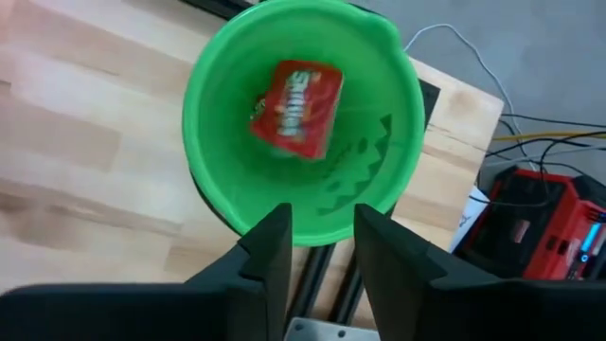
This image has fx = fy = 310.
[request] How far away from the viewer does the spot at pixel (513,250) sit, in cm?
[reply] 119.9 cm
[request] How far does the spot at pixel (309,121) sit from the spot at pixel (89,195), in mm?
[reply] 230 mm
